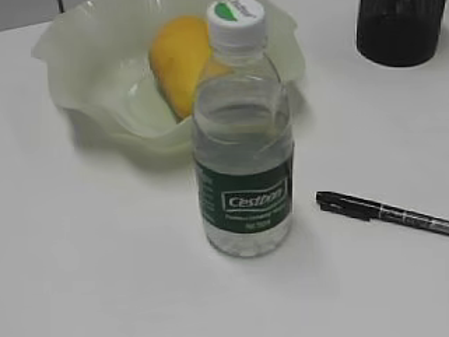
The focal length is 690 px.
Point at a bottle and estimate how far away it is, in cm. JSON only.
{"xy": [242, 140], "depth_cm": 39.5}
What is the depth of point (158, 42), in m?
0.570
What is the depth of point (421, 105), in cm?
59.1
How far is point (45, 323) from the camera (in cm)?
42.5
